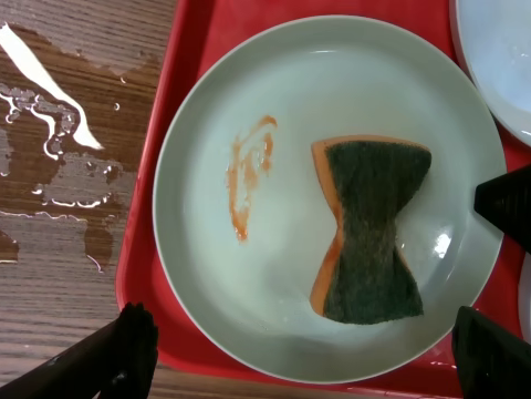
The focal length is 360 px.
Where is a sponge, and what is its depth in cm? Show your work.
Pixel: (371, 232)
Edge pixels: (370, 324), (371, 137)
Size in pixels = √((371 − 370)² + (324 − 137)²) = 187 px
Real size ≈ 8.9 cm
Distance from the camera = focal length × real size ÷ size in pixels = 360 × 8.9 ÷ 187 = 17.1 cm
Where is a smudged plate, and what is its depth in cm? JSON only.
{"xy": [281, 276], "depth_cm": 19.7}
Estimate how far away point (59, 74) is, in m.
0.17
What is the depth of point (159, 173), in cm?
16.2
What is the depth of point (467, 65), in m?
0.19
